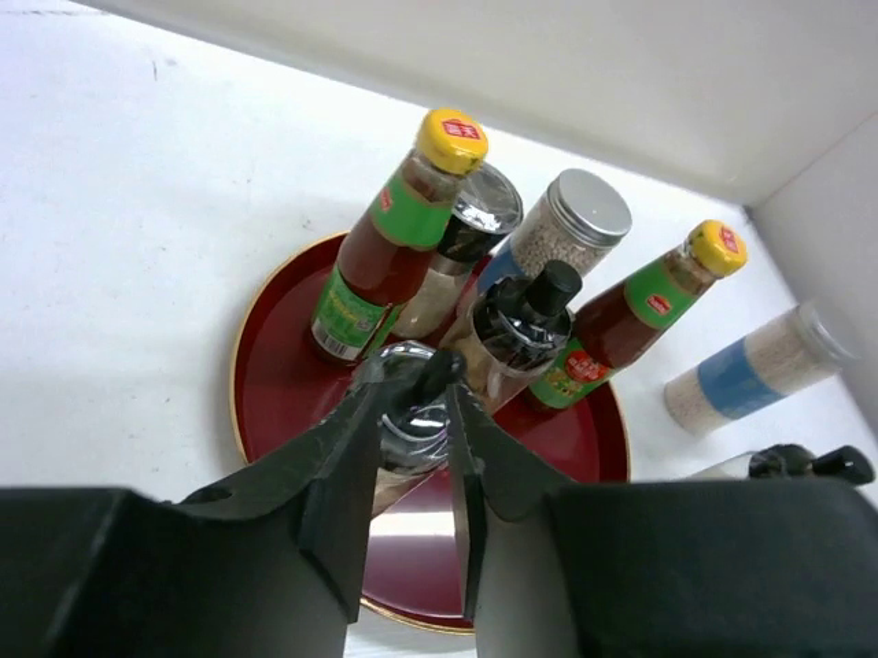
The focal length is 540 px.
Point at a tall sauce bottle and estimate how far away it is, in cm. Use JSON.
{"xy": [386, 254], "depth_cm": 28.4}
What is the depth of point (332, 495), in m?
0.087
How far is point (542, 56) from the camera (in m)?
0.597
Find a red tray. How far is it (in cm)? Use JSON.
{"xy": [284, 390], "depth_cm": 35.0}
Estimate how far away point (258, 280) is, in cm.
38.8
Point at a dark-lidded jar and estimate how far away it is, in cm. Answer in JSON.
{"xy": [486, 213], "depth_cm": 31.6}
